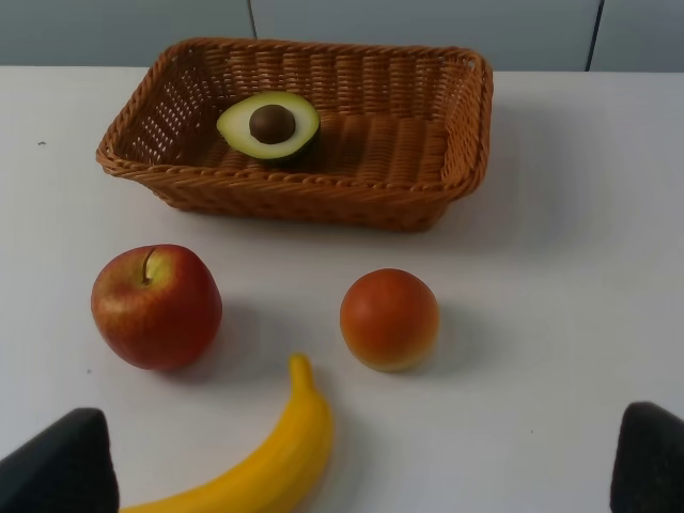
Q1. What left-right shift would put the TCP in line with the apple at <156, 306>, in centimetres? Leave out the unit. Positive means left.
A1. +10.8

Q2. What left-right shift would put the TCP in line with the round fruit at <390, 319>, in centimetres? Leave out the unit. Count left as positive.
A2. -3.4

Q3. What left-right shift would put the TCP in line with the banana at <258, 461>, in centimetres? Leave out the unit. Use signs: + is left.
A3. +4.4

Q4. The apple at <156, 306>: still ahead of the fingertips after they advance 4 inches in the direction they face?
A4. Yes

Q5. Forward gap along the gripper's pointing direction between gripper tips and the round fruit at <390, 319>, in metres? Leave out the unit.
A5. 0.257

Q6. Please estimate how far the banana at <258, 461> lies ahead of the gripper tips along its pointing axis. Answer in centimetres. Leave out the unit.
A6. 19.0

